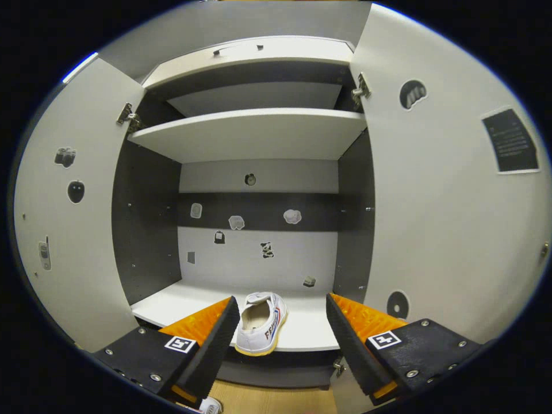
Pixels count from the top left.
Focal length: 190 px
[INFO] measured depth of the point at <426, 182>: 117 millimeters
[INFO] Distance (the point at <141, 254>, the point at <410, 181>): 548 millimeters
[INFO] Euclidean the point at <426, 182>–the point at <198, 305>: 525 millimeters
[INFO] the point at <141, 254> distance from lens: 362 millimeters
